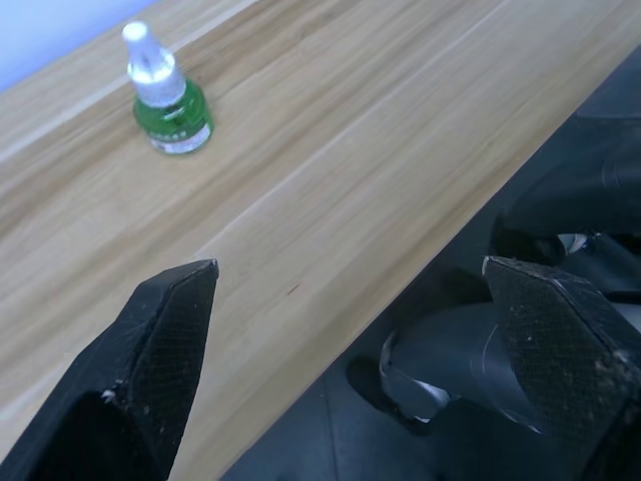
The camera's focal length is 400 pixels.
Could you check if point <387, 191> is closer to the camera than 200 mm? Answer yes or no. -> No.
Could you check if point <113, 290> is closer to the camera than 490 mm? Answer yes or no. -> Yes.
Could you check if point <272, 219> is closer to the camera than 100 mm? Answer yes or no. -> No.
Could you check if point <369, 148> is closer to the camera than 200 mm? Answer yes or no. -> No.
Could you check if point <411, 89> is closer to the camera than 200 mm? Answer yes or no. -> No.
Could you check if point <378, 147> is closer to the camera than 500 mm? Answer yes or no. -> Yes.
